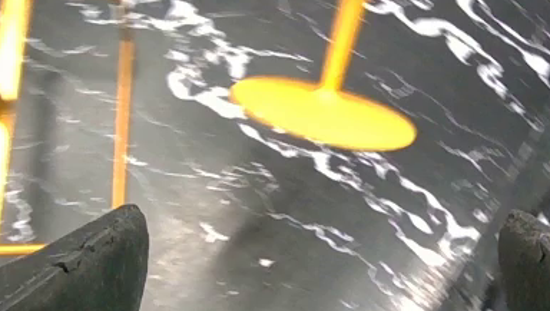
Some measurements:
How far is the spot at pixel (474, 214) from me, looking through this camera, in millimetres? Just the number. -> 390
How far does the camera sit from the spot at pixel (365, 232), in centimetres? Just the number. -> 38
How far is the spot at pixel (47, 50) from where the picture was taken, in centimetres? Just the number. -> 39
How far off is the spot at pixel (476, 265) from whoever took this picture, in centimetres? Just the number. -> 38
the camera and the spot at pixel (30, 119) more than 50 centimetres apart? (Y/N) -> N.
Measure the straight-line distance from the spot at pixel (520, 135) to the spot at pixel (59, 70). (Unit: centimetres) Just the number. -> 31
